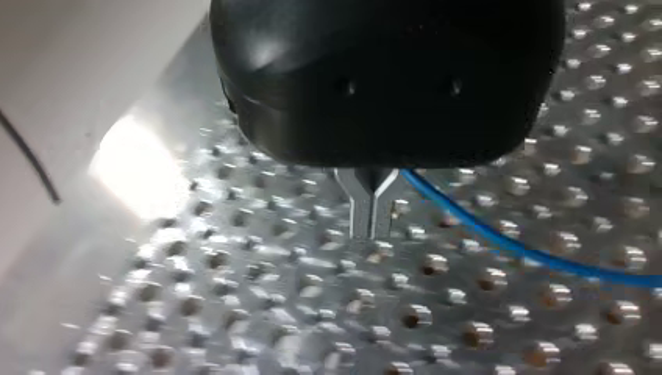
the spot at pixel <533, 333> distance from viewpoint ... 15.1 cm
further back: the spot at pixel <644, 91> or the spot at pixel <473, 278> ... The spot at pixel <644, 91>
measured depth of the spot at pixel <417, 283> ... 16.8 cm
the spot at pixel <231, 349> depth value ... 16.7 cm
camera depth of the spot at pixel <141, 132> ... 23.8 cm
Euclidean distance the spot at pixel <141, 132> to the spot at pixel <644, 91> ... 22.8 cm
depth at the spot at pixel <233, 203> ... 20.2 cm
